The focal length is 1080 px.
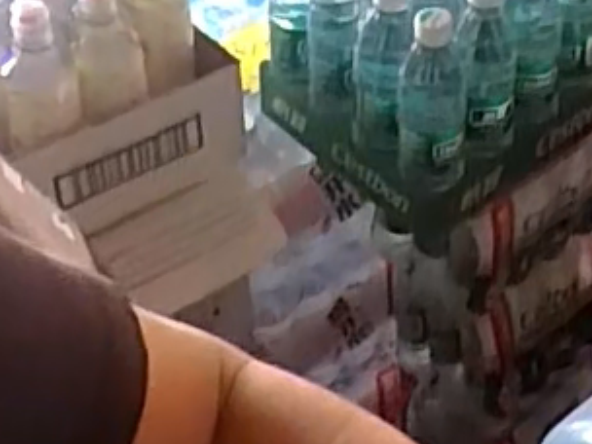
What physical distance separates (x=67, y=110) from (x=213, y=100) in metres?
0.14

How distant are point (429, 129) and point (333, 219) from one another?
329 millimetres

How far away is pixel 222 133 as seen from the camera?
1.06 metres

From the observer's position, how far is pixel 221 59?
41.34 inches

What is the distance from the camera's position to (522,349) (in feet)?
4.69

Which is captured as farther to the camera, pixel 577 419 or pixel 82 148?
pixel 82 148

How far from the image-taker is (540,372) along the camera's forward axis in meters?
1.44

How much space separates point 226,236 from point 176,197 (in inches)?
2.55

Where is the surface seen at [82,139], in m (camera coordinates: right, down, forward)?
(-0.191, -0.076, 1.007)

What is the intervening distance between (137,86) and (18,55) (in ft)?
0.38

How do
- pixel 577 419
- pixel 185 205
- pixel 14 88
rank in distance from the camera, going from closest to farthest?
pixel 577 419 → pixel 14 88 → pixel 185 205

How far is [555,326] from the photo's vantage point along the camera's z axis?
1.41 meters

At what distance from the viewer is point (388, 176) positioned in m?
1.06

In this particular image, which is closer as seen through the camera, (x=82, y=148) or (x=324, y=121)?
(x=82, y=148)

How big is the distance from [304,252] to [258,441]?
0.99m

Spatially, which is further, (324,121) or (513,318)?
(513,318)

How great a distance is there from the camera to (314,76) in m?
1.13

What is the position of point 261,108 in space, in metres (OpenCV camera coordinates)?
(-0.037, -0.127, 1.205)

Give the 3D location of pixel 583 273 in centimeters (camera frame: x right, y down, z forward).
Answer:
(37.1, 6.8, 137.6)

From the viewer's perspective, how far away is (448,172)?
3.380 ft

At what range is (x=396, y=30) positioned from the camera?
101.2 centimetres

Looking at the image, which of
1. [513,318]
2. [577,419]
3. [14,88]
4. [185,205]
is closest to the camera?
[577,419]

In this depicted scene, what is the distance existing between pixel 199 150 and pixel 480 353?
0.53 meters
